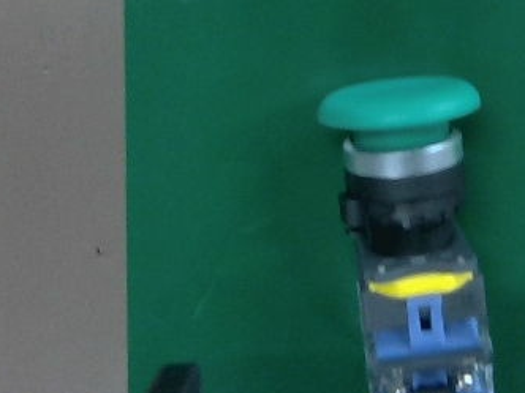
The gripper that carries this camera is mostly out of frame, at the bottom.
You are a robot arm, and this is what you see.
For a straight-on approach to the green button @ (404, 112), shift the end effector 0 in to the left and 2 in up.
